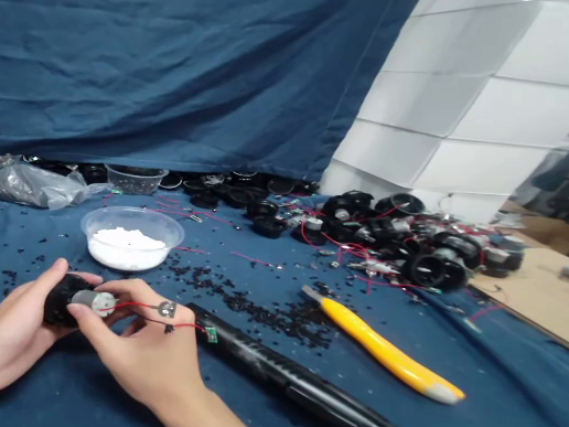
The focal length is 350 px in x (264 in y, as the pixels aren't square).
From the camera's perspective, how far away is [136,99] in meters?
0.577

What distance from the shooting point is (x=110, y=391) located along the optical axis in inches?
11.17

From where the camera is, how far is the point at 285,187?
36.58 inches

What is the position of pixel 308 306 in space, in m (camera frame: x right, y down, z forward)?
(0.023, 0.151, 0.504)

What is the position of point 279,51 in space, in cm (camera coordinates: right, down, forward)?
(-0.2, -39.1, 66.7)

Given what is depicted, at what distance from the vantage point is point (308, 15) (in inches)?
25.45

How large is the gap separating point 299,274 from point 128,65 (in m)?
0.520

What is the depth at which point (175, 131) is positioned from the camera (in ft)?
2.297

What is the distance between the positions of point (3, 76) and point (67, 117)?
0.140m

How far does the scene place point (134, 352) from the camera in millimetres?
247

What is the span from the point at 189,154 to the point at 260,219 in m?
0.228

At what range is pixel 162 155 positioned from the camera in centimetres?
69.8

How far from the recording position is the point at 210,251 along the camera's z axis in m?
0.552

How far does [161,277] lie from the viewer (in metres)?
0.446

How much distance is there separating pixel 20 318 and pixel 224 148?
2.006 ft

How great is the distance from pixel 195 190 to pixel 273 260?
0.278m

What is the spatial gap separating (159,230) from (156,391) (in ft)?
0.941

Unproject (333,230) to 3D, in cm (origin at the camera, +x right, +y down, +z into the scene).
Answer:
(7.5, 3.8, 72.0)
